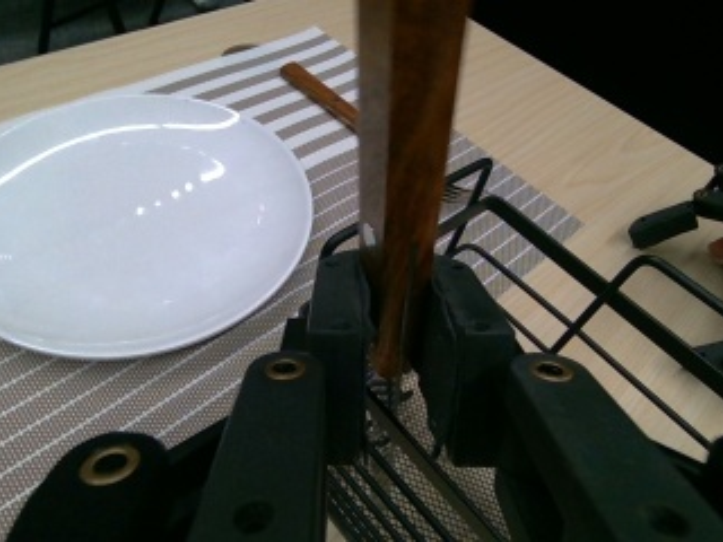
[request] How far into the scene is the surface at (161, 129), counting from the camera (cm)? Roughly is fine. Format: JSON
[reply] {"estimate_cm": 33}
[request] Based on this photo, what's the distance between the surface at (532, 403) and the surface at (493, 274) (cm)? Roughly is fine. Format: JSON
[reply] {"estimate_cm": 25}
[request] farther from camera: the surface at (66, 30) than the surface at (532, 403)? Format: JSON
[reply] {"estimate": true}
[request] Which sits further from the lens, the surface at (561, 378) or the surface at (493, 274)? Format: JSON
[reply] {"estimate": "surface at (493, 274)"}
